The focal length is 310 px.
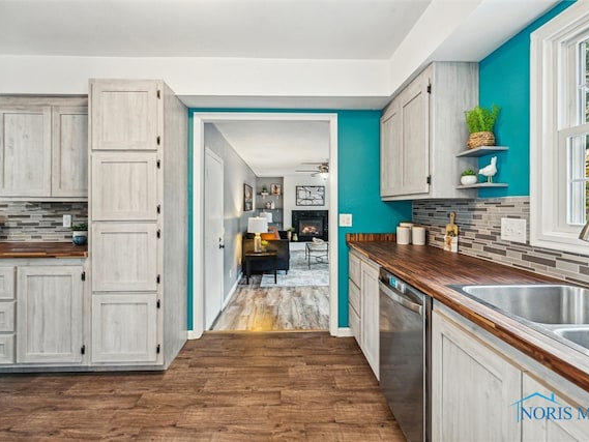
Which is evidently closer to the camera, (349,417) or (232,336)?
(349,417)

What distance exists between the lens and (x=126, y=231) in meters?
2.25

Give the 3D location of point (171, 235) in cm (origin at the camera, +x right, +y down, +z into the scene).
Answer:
(-99, 12, 246)

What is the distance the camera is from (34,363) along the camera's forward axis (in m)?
2.26

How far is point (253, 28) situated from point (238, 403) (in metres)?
2.53

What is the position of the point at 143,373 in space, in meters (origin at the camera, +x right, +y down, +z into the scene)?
(-1.14, 1.15, 2.31)

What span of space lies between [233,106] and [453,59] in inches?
71.4

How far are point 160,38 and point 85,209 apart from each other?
166cm

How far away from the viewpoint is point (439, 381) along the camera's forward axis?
1260mm

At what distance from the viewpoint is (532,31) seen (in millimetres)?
1571

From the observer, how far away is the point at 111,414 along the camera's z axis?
1.86m

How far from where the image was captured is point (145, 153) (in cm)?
227

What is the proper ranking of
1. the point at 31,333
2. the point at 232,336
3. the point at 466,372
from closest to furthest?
the point at 466,372
the point at 31,333
the point at 232,336

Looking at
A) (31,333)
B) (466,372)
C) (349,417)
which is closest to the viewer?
(466,372)

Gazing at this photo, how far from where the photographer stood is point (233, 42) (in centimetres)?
233

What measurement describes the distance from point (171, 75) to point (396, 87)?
1859 mm

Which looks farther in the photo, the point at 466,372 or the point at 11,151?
the point at 11,151

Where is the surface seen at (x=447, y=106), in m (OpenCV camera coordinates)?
(1.03, -0.77, 2.04)

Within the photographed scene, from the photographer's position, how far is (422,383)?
136 centimetres

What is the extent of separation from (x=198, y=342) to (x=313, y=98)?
2.42 metres

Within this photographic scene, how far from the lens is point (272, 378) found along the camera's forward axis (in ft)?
7.37

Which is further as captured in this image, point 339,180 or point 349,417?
point 339,180

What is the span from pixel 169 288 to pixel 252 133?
255 centimetres
